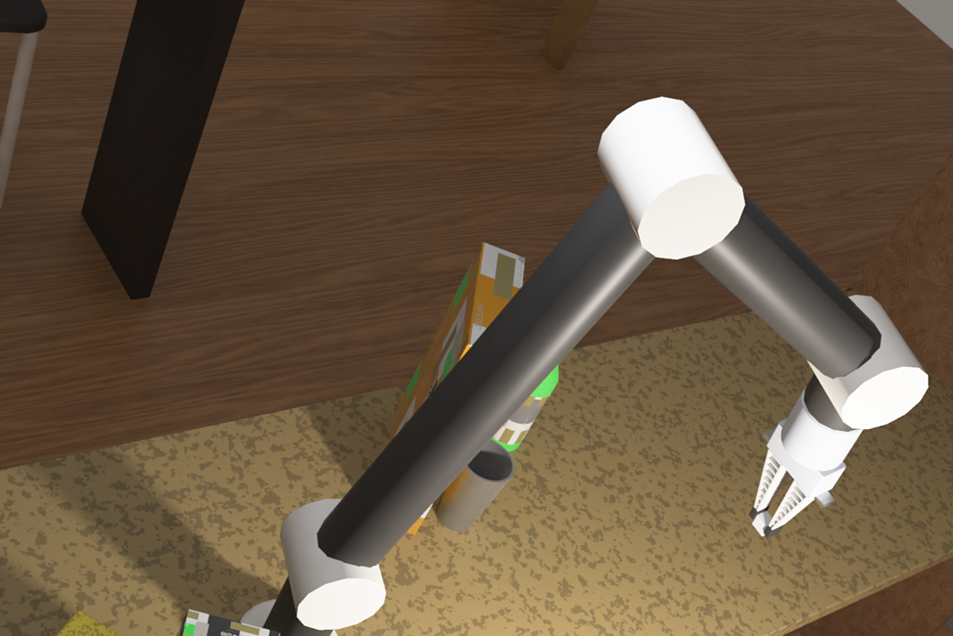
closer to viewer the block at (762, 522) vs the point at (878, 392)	The point at (878, 392)
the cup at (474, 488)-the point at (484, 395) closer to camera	The point at (484, 395)
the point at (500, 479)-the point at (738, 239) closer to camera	The point at (738, 239)
